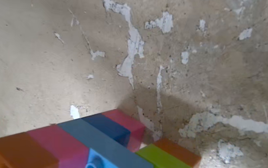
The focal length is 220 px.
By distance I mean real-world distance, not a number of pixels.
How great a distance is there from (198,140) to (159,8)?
9.2 centimetres

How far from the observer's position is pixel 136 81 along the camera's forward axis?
0.578ft

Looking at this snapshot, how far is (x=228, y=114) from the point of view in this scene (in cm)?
13.9

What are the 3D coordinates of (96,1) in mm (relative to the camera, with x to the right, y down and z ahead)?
(-31, -64, 195)

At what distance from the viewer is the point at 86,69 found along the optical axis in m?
0.206

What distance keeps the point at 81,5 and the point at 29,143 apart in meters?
0.128

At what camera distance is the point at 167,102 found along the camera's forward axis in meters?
0.162

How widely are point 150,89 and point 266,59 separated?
0.078 metres

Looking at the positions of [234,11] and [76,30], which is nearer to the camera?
[234,11]

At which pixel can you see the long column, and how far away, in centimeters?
(53, 165), 10.8 centimeters

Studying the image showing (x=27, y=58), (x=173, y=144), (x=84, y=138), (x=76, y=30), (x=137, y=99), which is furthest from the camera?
(x=27, y=58)

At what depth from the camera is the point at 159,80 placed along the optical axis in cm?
16.5

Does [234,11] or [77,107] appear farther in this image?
[77,107]

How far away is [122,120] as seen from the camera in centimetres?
17.1

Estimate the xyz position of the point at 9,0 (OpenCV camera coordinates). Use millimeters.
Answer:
(-140, -87, 266)

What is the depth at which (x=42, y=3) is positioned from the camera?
23.4 centimetres

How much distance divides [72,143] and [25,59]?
166 millimetres

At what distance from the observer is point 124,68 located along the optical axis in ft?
0.598
